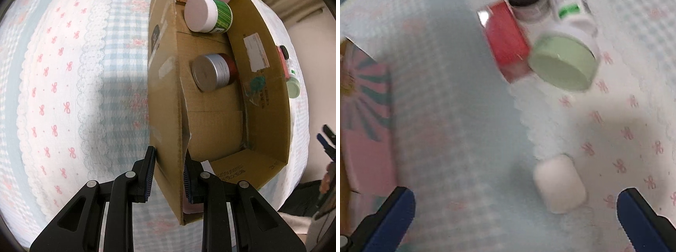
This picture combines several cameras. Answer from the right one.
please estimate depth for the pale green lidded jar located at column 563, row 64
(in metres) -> 0.227 m
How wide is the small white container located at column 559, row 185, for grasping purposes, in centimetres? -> 4.6 cm
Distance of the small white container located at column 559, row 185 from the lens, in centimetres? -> 24.3 cm
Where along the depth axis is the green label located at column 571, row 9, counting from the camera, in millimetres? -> 258 mm
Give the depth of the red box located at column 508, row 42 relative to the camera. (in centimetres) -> 27.2 cm
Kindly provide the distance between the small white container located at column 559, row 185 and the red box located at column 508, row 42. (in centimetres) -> 17.1 cm
